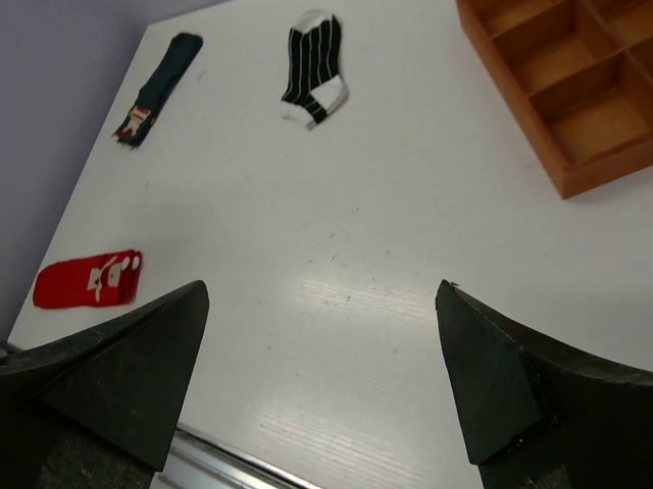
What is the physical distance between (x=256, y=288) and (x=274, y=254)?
0.156ft

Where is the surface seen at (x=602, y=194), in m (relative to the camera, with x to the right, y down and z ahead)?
(0.236, -0.043, 0.350)

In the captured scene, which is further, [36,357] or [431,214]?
[431,214]

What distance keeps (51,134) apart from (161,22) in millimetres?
326

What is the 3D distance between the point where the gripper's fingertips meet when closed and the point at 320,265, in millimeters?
309

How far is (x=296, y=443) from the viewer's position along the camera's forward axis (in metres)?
0.400

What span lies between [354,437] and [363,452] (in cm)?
1.6

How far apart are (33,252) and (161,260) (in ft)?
1.203

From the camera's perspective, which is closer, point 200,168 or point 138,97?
point 200,168

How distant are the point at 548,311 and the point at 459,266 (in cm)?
8.5

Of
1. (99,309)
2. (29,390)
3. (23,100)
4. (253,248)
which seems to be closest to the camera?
(29,390)

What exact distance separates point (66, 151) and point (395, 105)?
0.686 meters

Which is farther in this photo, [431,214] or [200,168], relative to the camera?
[200,168]

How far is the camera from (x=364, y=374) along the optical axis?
39.2 cm

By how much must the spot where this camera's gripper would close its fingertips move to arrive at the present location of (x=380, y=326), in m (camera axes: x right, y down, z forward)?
(0.051, 0.066, 0.252)

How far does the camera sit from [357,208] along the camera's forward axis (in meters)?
0.462

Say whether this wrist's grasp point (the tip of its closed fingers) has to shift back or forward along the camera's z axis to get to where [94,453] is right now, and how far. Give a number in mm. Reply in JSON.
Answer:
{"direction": "back", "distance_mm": 68}

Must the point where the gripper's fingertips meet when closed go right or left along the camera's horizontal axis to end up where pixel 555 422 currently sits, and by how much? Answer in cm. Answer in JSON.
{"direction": "right", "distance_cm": 4.3}

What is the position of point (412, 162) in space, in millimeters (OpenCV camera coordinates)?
(87, -90, 449)

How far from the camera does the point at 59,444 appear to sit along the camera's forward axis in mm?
71

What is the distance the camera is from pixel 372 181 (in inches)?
18.29

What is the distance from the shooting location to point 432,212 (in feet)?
1.370

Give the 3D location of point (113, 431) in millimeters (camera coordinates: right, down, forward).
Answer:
(-49, 42, 87)

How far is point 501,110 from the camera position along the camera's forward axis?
0.422 m

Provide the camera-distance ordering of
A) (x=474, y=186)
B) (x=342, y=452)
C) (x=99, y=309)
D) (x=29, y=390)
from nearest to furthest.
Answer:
(x=29, y=390)
(x=342, y=452)
(x=474, y=186)
(x=99, y=309)

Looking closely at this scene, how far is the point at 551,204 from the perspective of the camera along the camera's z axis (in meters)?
0.366

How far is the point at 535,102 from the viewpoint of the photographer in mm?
366
